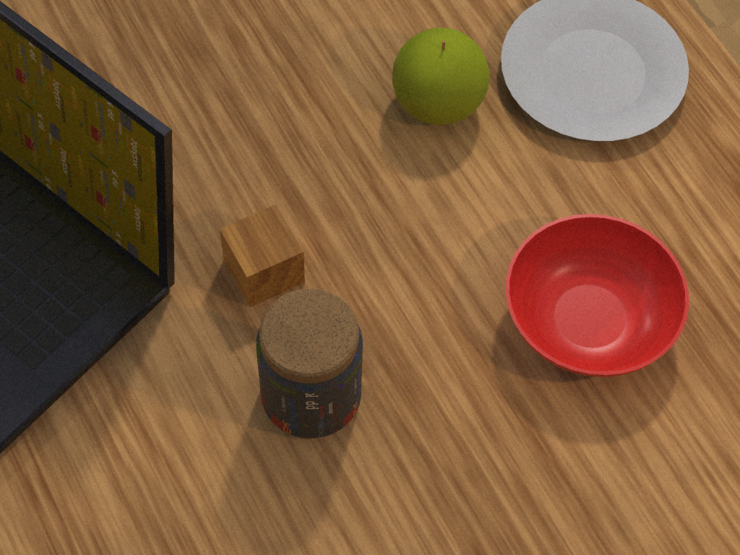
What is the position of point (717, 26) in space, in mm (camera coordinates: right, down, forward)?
(532, -384, 2434)

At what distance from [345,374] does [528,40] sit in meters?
0.413

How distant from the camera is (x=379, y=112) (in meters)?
1.394

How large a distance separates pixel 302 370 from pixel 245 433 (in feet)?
0.393

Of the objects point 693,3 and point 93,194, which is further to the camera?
point 693,3

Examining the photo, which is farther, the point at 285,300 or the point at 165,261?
the point at 165,261

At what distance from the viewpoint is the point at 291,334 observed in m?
1.161

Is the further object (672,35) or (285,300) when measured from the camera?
(672,35)

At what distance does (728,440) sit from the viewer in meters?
1.246

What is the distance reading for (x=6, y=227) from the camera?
4.316 feet

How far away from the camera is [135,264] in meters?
1.300

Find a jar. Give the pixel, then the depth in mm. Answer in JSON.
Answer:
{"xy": [310, 363], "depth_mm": 1150}

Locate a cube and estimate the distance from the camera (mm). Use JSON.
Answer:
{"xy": [262, 255], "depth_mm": 1263}

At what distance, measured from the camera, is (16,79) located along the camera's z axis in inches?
48.61

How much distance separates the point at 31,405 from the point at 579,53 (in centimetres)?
57.3

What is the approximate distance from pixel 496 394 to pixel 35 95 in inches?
16.85

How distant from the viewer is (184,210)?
1.341 metres

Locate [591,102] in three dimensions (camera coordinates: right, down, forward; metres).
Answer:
(0.194, -0.153, 1.398)

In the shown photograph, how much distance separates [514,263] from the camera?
1270 mm
